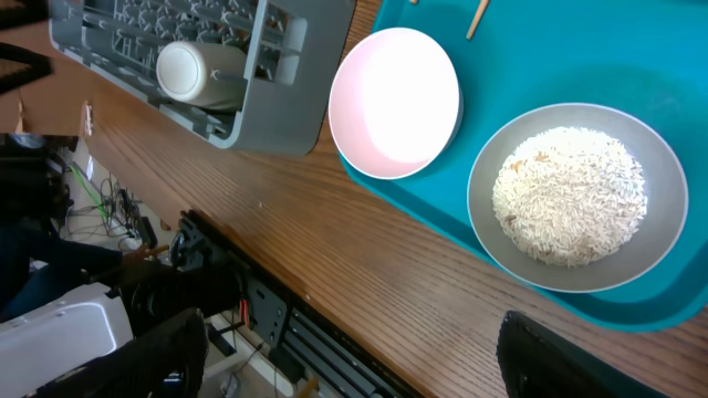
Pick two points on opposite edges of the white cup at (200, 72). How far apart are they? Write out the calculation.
Physical size ≈ 6.0 cm
Opposite edges: (198, 105), (203, 43)
Apparent size = sqrt((203 - 198)^2 + (105 - 43)^2) = 62 px
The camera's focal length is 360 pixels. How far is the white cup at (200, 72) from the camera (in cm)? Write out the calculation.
Depth = focal length * physical size / apparent size = 360 * 6.0 / 62 = 34.8 cm
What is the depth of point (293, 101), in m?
0.350
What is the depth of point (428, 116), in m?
0.297
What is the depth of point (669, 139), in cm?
22.8
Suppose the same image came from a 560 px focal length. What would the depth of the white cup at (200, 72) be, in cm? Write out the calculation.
Depth = focal length * physical size / apparent size = 560 * 6.0 / 62 = 54.2 cm
